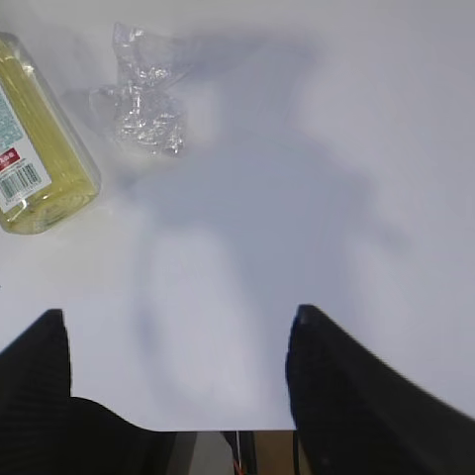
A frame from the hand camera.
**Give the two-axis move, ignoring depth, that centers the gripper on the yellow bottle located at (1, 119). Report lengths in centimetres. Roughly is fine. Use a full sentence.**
Getting the TCP in line with the yellow bottle located at (1, 119) takes 11 centimetres left and 0 centimetres up.

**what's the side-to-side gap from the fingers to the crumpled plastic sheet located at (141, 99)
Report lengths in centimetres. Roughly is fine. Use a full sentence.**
To be in line with the crumpled plastic sheet located at (141, 99), the fingertips should slide 2 centimetres left.

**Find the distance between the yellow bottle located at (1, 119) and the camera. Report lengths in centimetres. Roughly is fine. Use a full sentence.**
Along the camera's viewing axis, the yellow bottle located at (1, 119) is 31 centimetres out.

